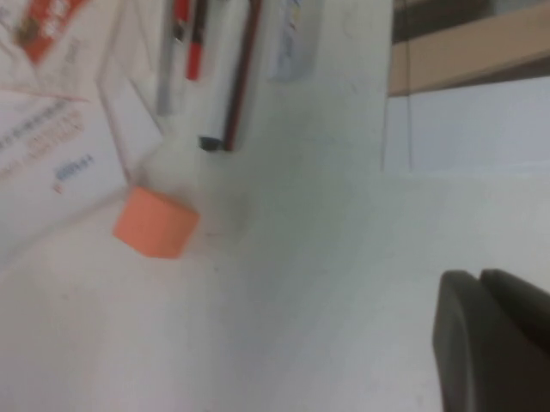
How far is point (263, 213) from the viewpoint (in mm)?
340

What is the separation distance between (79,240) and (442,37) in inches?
11.37

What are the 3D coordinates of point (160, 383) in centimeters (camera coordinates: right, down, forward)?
(-7.3, 11.6, 35.3)

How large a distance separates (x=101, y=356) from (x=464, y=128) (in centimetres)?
28.6

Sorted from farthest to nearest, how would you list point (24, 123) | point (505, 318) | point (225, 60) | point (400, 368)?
point (24, 123), point (225, 60), point (400, 368), point (505, 318)

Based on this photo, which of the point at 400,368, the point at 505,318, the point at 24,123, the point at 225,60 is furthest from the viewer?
the point at 24,123

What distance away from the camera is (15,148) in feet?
1.400

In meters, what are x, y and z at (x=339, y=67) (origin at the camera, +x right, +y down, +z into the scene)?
(0.045, -0.093, 0.334)

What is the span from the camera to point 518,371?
0.072 metres

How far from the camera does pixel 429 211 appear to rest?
0.300m

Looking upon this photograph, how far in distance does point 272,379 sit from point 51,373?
0.582 ft

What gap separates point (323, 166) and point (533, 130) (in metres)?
0.118

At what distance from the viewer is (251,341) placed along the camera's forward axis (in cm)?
33.2

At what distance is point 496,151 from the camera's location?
290 mm

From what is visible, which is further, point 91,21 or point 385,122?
point 91,21

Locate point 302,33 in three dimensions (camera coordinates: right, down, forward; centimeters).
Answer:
(2.3, -11.9, 34.8)

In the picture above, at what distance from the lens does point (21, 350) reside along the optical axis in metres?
0.403

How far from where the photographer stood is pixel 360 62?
32.9 centimetres

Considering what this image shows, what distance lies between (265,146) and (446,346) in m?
0.250

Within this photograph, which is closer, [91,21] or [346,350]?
[346,350]

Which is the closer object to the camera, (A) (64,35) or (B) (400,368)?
(B) (400,368)

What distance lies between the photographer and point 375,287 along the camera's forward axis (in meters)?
0.306

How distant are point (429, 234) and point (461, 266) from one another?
0.025 m
